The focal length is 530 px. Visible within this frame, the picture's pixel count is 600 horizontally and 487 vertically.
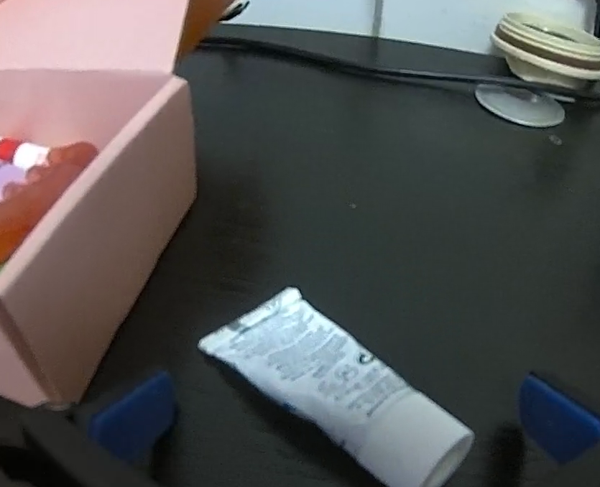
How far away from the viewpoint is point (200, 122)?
0.28m

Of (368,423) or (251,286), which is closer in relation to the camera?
(368,423)

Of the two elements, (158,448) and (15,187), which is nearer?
(158,448)

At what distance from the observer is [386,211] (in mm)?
226

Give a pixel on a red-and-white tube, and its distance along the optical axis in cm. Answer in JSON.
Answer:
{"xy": [5, 146], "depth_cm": 21.9}

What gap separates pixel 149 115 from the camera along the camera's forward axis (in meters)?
0.17

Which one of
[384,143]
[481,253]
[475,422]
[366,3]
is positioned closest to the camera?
[475,422]

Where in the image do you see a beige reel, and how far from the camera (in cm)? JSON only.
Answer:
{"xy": [547, 49], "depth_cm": 30.7}

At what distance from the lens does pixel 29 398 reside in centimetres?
14.3

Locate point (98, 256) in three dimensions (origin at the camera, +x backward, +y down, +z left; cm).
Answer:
(-15.2, 0.4, 6.1)

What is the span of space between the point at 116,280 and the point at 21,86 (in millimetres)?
116

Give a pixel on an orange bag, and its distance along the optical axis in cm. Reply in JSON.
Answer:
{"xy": [8, 218], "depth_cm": 16.9}

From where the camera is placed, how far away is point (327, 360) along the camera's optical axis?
15.2cm

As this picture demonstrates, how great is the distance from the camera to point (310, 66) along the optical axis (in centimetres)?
34.5

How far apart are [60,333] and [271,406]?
0.216ft

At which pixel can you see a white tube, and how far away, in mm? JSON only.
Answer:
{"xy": [340, 388], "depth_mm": 139}

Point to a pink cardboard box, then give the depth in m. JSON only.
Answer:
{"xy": [110, 218], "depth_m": 0.155}

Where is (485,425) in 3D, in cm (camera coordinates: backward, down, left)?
(-14.8, 5.6, -5.6)

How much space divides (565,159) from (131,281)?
22.8 cm

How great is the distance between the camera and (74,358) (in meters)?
0.15

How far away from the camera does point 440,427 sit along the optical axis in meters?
0.12
